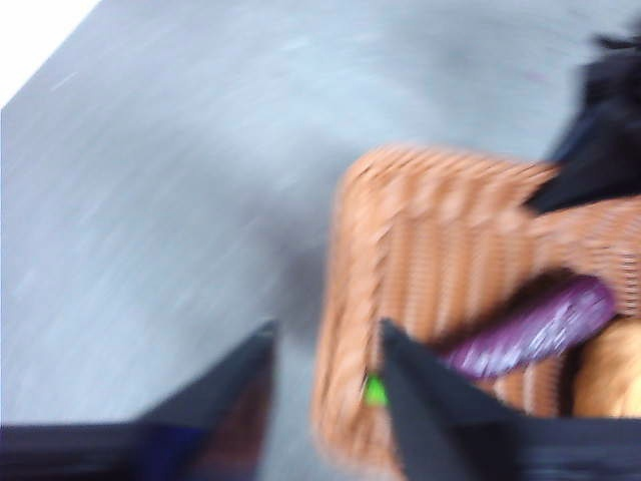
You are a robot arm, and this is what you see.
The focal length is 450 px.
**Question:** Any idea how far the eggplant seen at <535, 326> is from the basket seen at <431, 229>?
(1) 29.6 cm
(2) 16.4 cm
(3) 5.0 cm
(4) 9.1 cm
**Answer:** 4

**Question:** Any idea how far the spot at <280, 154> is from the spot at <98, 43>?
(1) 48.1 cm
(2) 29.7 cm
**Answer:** 2

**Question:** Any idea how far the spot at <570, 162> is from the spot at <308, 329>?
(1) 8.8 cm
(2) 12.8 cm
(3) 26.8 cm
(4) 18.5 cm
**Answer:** 3

